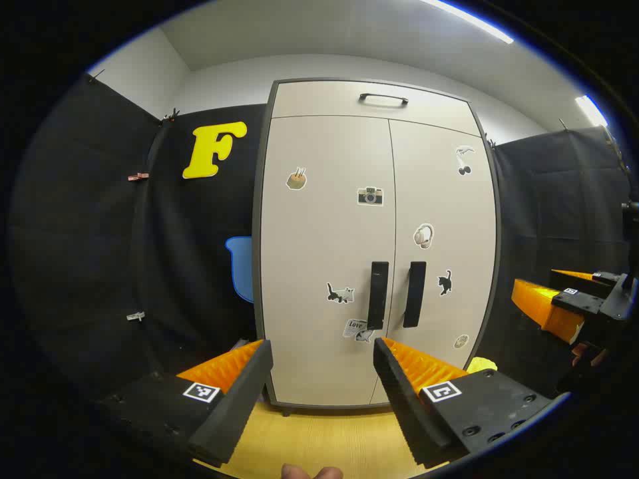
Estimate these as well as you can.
Find the depth of the beige double-door shoe cabinet at (323, 252).
=> Somewhere near 38.7 cm.
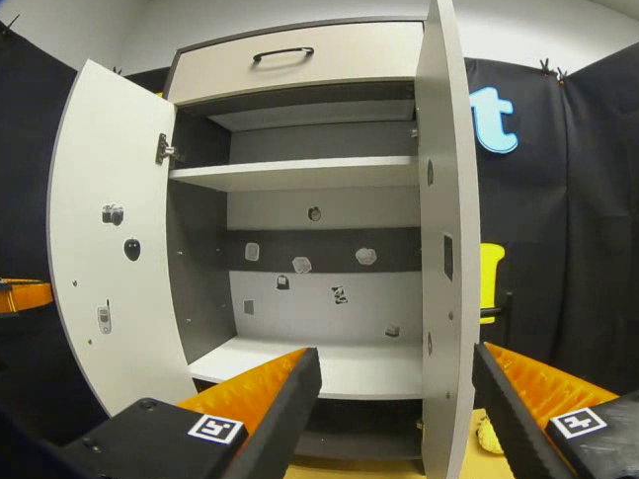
Find the depth of pixel (193, 404).
=> Somewhere near 8.4 cm.
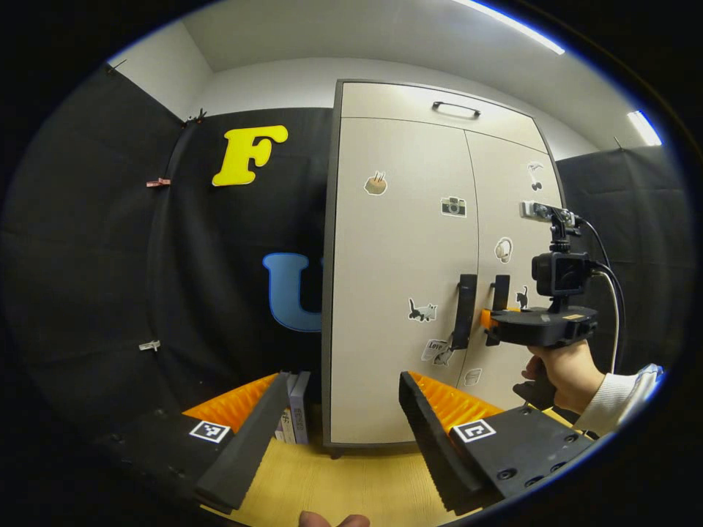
Find the depth of the top handle at (455, 109).
=> Somewhere near 37.6 cm.
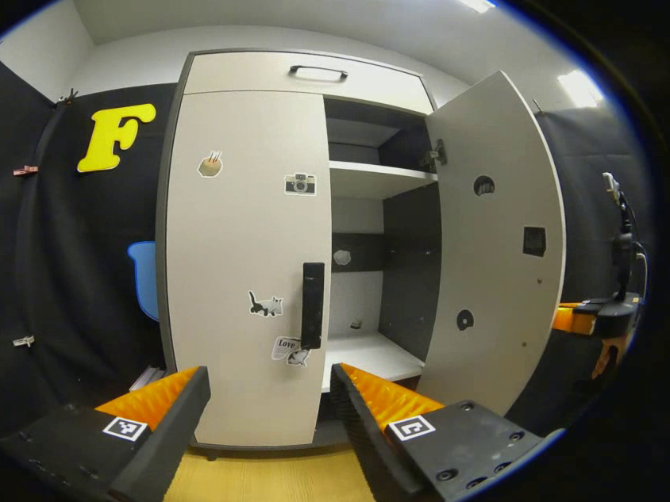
Find the depth of the white shelf at (382, 179).
=> Somewhere near 51.0 cm.
